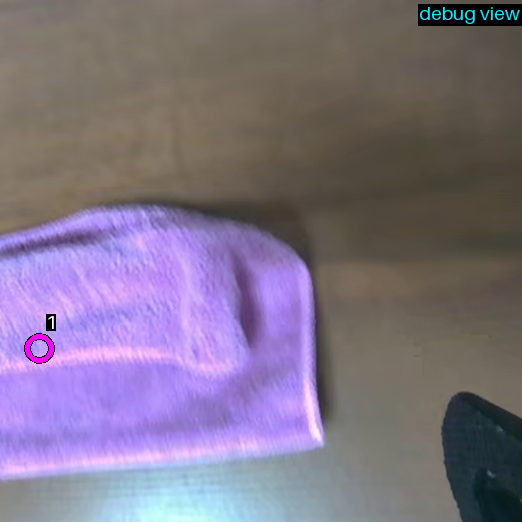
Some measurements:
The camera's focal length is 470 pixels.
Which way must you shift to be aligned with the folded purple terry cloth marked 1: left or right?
left
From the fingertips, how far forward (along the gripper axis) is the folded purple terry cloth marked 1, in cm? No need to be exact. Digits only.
12
